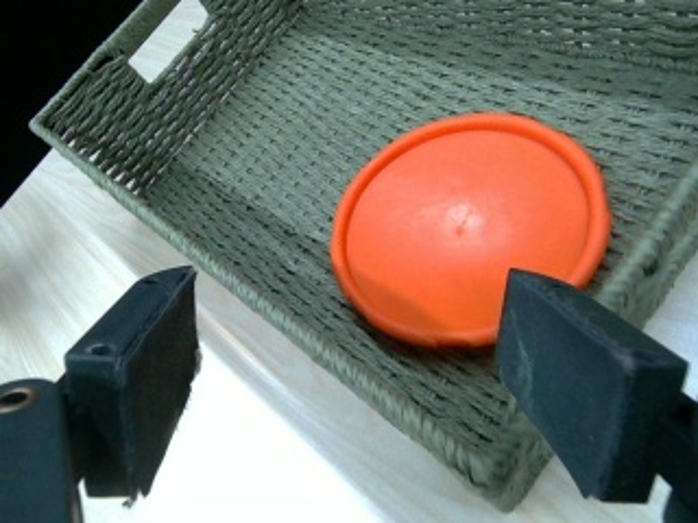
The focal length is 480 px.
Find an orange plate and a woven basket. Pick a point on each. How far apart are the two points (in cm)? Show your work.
Orange plate: at (472, 201), depth: about 27.1 cm
Woven basket: at (227, 147), depth: about 41.9 cm
Gap in the image plane: about 17.6 cm
Depth gap = 41.9 - 27.1 = 14.8 cm
Straight-line distance = sqrt(gap in the image plane^2 + depth gap^2) = sqrt(17.6^2 + 14.8^2) = 23.0 cm
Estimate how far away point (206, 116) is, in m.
0.445
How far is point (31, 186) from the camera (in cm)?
57.3
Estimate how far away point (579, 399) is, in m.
0.075
